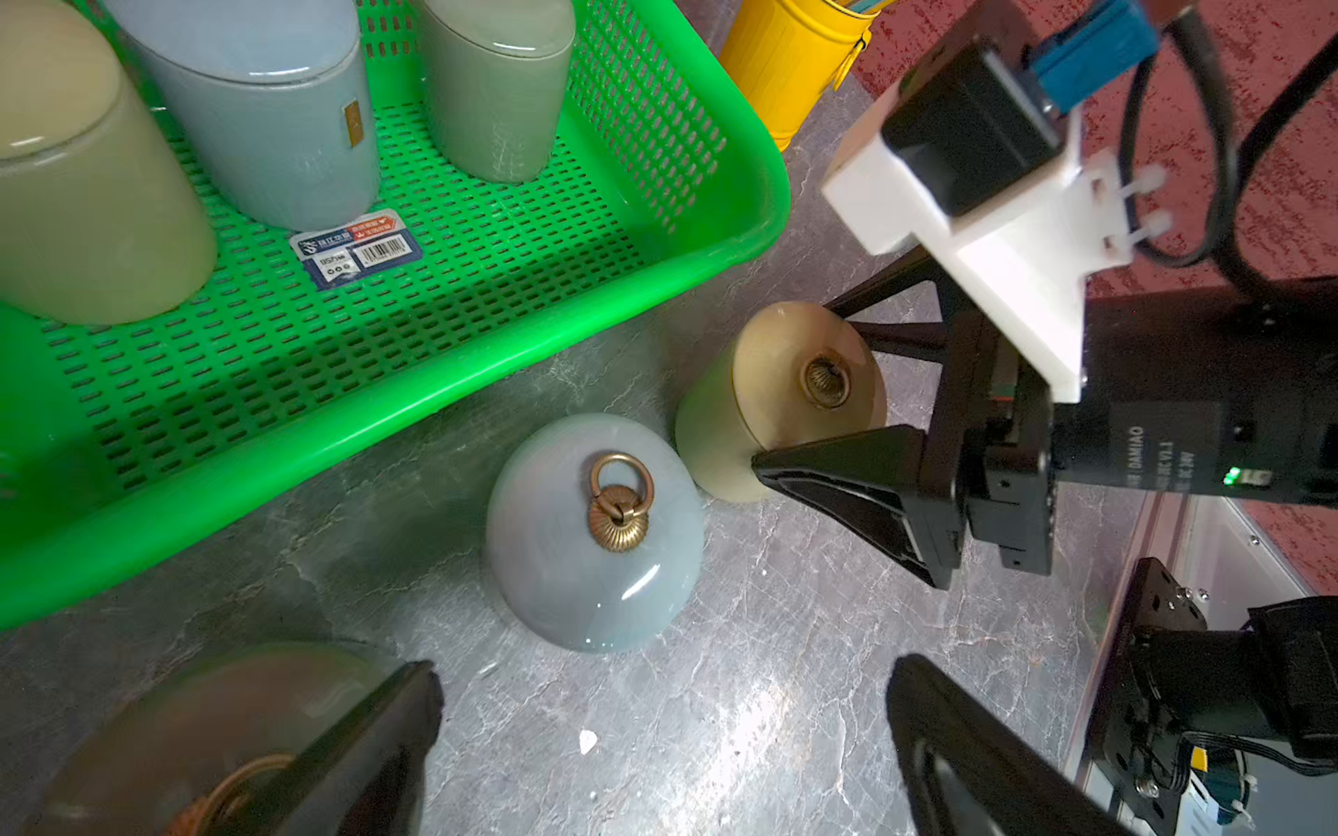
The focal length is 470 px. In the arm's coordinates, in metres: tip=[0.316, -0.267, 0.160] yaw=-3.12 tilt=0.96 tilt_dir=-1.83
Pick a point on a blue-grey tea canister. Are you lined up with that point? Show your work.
Blue-grey tea canister: pixel (596, 524)
Going straight down, the gripper lands at: (547, 662)
Gap right in the image ≈ -0.003 m
Gap up in the image ≈ 0.040 m
Image right, in the arm's axes = (cos(yaw), sin(yaw)) = (cos(-3.12), sin(-3.12)) = (-1.000, -0.022)
Image up, in the arm's axes = (-sin(yaw), cos(yaw)) = (0.022, -1.000)
Move = gap right × image right + gap up × image up = -0.003 × (-1.000, -0.022) + 0.040 × (0.022, -1.000) = (0.004, -0.040) m
Target = tip + move = (0.316, -0.267) + (0.004, -0.040) = (0.320, -0.307) m
Length of the move = √(0.004² + (-0.040)²) = 0.040 m
Lined up (within 0.02 m)? 0.040 ≥ 0.02, so no
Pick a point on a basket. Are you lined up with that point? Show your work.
Basket: pixel (164, 419)
Going straight down, the gripper lands at: (547, 662)
Gap right in the image ≈ -0.169 m
Gap up in the image ≈ 0.087 m
Image right, in the arm's axes = (cos(yaw), sin(yaw)) = (cos(-3.12), sin(-3.12)) = (-1.000, -0.022)
Image up, in the arm's axes = (-sin(yaw), cos(yaw)) = (0.022, -1.000)
Move = gap right × image right + gap up × image up = -0.169 × (-1.000, -0.022) + 0.087 × (0.022, -1.000) = (0.171, -0.083) m
Target = tip + move = (0.316, -0.267) + (0.171, -0.083) = (0.487, -0.350) m
Length of the move = √(0.171² + (-0.083)²) = 0.190 m
Lined up (within 0.02 m)? 0.190 ≥ 0.02, so no
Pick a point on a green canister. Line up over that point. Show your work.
Green canister: pixel (499, 44)
Going straight down, the gripper lands at: (547, 662)
Gap right in the image ≈ -0.065 m
Gap up in the image ≈ 0.254 m
Image right, in the arm's axes = (cos(yaw), sin(yaw)) = (cos(-3.12), sin(-3.12)) = (-1.000, -0.022)
Image up, in the arm's axes = (-sin(yaw), cos(yaw)) = (0.022, -1.000)
Move = gap right × image right + gap up × image up = -0.065 × (-1.000, -0.022) + 0.254 × (0.022, -1.000) = (0.071, -0.253) m
Target = tip + move = (0.316, -0.267) + (0.071, -0.253) = (0.387, -0.520) m
Length of the move = √(0.071² + (-0.253)²) = 0.263 m
Lined up before the move (within 0.02 m)? 0.263 ≥ 0.02, so no
